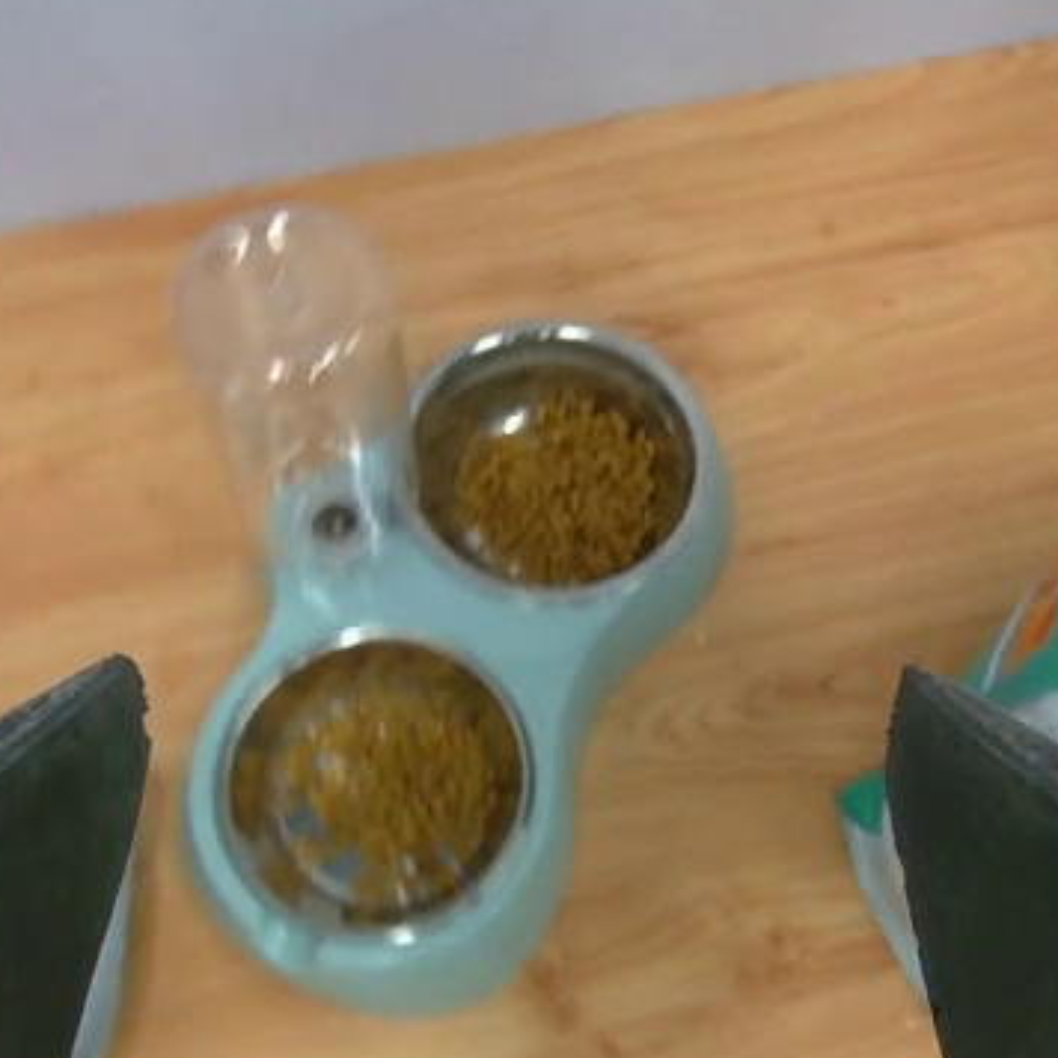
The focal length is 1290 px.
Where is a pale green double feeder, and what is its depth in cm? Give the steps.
Position in the image: (384, 583)
Edge pixels: (236, 934), (486, 333)
Span in the image = sqrt((486 - 236)**2 + (934 - 333)**2) = 651 px
True span ~ 26.6 cm
Depth = focal length * true span / span in the image = 1290 * 26.6 / 651 = 52.7 cm
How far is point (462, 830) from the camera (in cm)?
49.6
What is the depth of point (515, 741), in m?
0.486
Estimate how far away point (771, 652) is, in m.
0.558
